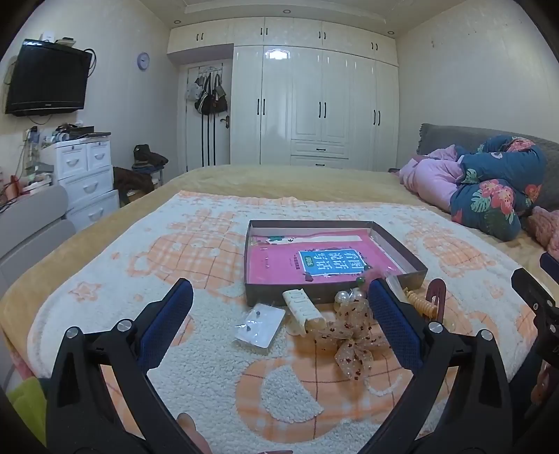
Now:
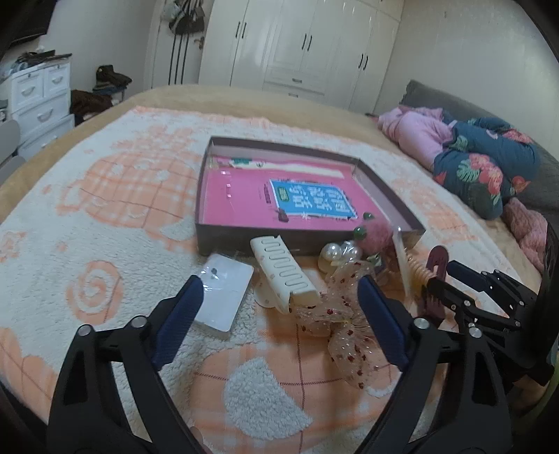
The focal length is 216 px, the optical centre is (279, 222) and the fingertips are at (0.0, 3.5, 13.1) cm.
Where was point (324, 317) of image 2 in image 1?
[330, 335]
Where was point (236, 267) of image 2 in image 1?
[273, 310]
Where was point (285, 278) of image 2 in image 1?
[303, 311]
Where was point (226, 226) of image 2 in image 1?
[265, 284]
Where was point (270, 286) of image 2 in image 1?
[295, 319]
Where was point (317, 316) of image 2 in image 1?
[325, 335]
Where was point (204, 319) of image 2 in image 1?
[250, 340]
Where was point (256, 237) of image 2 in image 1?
[286, 290]
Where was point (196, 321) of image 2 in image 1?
[244, 342]
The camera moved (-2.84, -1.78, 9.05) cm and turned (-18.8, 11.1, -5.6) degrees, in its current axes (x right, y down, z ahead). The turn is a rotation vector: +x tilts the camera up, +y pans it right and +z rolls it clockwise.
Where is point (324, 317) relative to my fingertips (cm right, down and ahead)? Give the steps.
Match in image 1: (330, 335)
Lens distortion: too large to triangulate
Estimated depth ≈ 13.6 cm
Right of the camera ≈ 3.1 cm
Down from the camera ≈ 6.6 cm
Offset = (right, down, depth) - fingertips = (3.1, 6.6, 13.6) - (0.0, 3.5, 13.1) = (3.1, 3.1, 0.5) cm
Between the fingers? no
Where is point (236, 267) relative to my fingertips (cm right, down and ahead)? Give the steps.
Match in image 1: (273, 310)
Lens distortion: too large to triangulate
Estimated depth ≈ 17.6 cm
Right of the camera ≈ -3.6 cm
Down from the camera ≈ 3.8 cm
Offset = (right, down, depth) - fingertips = (-3.6, 3.8, 17.6) - (0.0, 3.5, 13.1) = (-3.6, 0.3, 4.5) cm
Between the fingers? no
